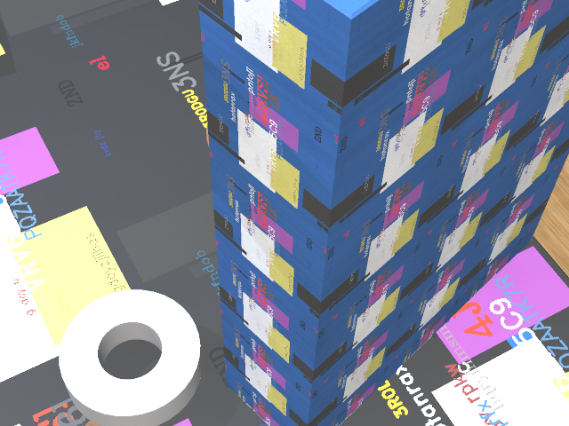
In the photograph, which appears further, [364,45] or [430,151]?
[430,151]

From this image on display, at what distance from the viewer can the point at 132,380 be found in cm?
44.7

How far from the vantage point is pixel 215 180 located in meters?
0.325

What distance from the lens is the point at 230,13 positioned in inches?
9.85

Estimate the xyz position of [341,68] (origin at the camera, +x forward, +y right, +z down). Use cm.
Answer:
(22.6, 1.4, -3.6)

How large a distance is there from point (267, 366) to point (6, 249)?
19.0cm

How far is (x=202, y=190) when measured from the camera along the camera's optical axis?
53.9cm

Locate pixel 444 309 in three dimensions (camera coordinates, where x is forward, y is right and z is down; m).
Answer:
(0.467, 0.082, 0.049)

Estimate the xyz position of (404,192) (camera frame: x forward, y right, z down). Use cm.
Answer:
(31.2, 4.1, -0.7)

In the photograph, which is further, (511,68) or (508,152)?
(508,152)

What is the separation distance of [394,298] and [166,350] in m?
0.131

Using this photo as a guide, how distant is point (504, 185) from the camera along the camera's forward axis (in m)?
0.405

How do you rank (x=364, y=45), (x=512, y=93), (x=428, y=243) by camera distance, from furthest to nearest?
(x=428, y=243) → (x=512, y=93) → (x=364, y=45)

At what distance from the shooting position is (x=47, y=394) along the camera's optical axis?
462 mm

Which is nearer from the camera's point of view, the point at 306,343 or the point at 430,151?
the point at 430,151

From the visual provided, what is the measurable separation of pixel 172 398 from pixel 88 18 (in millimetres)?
297

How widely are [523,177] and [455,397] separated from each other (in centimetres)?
12.2

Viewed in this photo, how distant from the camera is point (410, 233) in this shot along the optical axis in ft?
1.137

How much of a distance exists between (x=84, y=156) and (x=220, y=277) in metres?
0.206

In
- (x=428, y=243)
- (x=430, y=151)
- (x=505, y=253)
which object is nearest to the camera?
(x=430, y=151)

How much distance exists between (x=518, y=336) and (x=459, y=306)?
0.035m

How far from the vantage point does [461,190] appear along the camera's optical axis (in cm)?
36.1

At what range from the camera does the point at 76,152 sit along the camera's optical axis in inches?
21.80
